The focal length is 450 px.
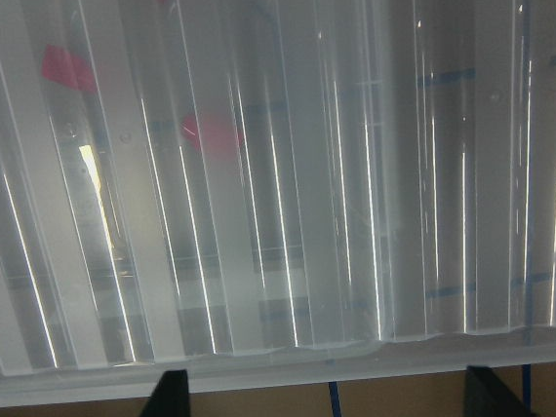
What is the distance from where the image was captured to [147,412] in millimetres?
118

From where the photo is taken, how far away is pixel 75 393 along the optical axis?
35.9 centimetres

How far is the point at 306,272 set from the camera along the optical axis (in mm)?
338

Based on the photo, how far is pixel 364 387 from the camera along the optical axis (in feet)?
1.822

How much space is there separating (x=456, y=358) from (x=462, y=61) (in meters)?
0.212

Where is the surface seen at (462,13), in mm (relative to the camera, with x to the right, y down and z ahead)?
(119, -126, 287)

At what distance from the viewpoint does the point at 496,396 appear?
0.122 m

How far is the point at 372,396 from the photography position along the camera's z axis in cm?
55.9

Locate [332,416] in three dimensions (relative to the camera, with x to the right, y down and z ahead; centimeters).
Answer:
(6.9, 26.4, 56.7)

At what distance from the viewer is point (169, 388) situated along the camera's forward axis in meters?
0.132

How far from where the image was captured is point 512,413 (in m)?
0.112

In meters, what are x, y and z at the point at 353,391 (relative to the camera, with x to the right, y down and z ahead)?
(0.094, 0.228, 0.557)

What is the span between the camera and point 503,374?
550 millimetres
